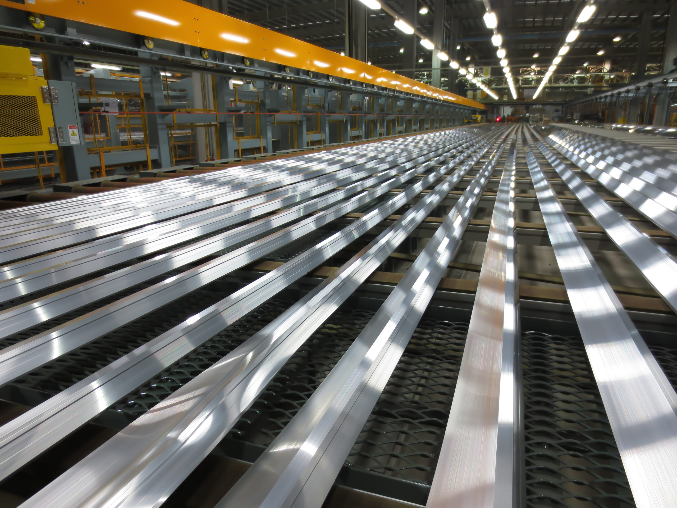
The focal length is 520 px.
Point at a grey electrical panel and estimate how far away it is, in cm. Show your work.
Position in the image: (66, 113)
Opposite edges: (59, 81), (72, 145)
Size in pixels = sqrt((72 - 59)^2 + (145 - 81)^2) = 65 px
Physical size ≈ 45.0 cm
Distance from the camera = focal length * physical size / size in pixels = 520 * 45.0 / 65 = 360.0 cm
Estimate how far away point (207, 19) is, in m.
3.70
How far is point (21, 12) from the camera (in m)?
2.64
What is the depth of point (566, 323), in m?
1.63
